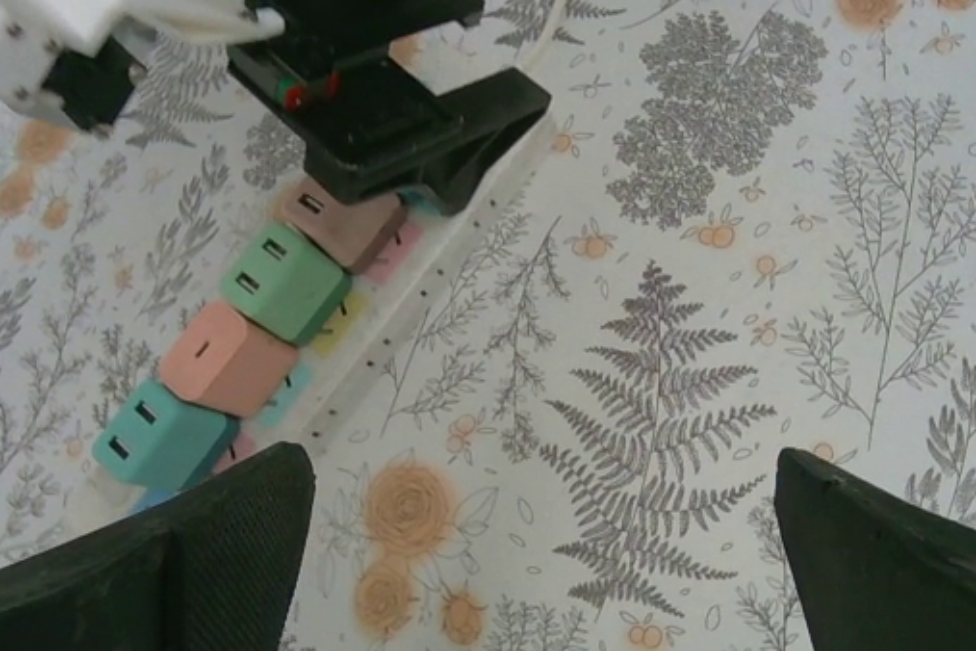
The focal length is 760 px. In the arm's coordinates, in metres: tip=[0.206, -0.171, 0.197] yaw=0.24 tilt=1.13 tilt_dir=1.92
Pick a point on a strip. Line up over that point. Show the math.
Strip: pixel (405, 289)
Spot straight below the gripper: (644, 516)
Error right in the image ≈ -0.105 m
Error up in the image ≈ 0.105 m
Image right, in the arm's axes = (cos(yaw), sin(yaw)) = (cos(0.24), sin(0.24)) = (0.971, 0.238)
Image up, in the arm's axes = (-sin(yaw), cos(yaw)) = (-0.238, 0.971)
Move = error right · image right + error up · image up = -0.105 · (0.971, 0.238) + 0.105 · (-0.238, 0.971) = (-0.127, 0.077) m
Target = tip + move = (0.206, -0.171) + (-0.127, 0.077) = (0.079, -0.094) m
Length of the move = √((-0.127)² + 0.077²) = 0.149 m
Lined up to begin with (within 0.02 m)? 0.149 ≥ 0.02, so no
